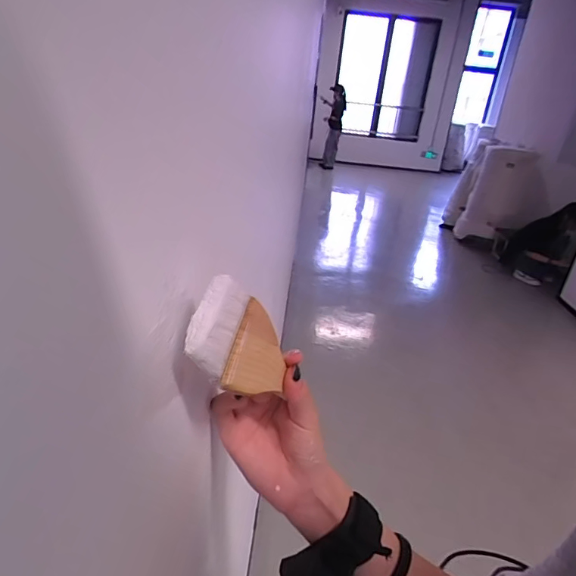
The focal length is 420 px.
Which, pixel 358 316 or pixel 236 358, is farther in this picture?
pixel 358 316

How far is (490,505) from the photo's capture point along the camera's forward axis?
1679mm

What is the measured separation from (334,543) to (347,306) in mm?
2576

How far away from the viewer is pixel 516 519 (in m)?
1.623

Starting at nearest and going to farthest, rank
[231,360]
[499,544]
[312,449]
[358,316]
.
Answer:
1. [231,360]
2. [312,449]
3. [499,544]
4. [358,316]

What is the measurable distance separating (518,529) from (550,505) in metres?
0.188

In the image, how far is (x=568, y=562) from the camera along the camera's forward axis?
27.3cm

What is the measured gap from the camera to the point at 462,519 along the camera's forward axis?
162.9 cm

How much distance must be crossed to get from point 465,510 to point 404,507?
24.7 cm

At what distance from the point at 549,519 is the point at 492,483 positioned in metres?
0.221

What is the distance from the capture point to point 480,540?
5.147ft

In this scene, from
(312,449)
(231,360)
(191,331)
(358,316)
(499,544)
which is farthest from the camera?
(358,316)

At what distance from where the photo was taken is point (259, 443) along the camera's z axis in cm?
32.6

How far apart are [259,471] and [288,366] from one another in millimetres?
91

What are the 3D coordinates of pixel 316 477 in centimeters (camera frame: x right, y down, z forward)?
(2.2, 14.7, 32.5)

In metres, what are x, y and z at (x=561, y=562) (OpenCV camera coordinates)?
(0.180, 0.181, 0.276)

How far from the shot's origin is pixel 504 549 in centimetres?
155.0

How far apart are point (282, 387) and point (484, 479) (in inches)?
73.18

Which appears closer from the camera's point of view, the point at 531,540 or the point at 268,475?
the point at 268,475

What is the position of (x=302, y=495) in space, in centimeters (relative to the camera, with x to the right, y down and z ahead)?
(1.1, 15.8, 31.9)

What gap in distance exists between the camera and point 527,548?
1.533 metres

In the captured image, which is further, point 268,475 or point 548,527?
point 548,527

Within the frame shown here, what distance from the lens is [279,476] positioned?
0.320 m
